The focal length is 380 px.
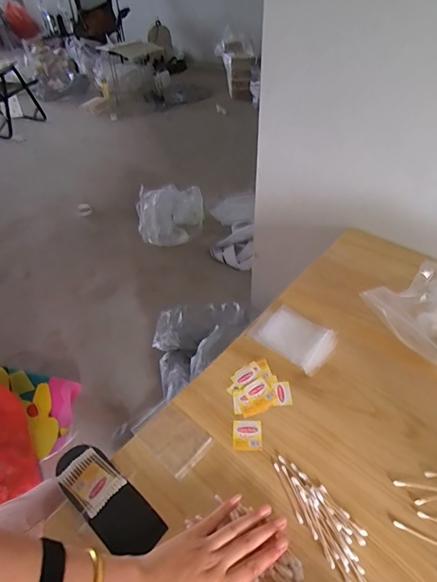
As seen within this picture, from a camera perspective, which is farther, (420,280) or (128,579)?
(420,280)

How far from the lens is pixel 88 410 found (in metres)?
1.181

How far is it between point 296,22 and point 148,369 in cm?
98.7

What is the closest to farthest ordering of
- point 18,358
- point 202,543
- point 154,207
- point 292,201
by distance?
point 202,543 → point 292,201 → point 18,358 → point 154,207

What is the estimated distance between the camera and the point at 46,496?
0.516 m

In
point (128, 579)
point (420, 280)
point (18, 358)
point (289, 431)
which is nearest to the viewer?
point (128, 579)

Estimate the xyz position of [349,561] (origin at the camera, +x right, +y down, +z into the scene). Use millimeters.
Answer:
(142, 294, 412)

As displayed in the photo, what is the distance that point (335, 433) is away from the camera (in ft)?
1.722

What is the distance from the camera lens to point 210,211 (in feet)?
6.022

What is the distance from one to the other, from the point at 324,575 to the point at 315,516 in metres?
0.056

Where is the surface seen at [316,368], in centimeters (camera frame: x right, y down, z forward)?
(15.2, 12.1, 59.3)

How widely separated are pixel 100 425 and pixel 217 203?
128.1cm

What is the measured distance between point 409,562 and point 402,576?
0.058 feet

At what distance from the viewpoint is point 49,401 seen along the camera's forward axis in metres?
1.168

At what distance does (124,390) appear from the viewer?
121.4cm

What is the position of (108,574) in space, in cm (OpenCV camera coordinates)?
(-10.3, 26.5, 35.2)

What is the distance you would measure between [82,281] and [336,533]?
1.350 metres

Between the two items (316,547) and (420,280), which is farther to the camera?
(420,280)

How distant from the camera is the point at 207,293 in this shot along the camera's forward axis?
1.579 m

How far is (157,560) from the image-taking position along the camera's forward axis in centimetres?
39.5

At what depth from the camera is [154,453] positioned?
0.519 metres

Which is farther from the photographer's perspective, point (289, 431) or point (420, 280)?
point (420, 280)
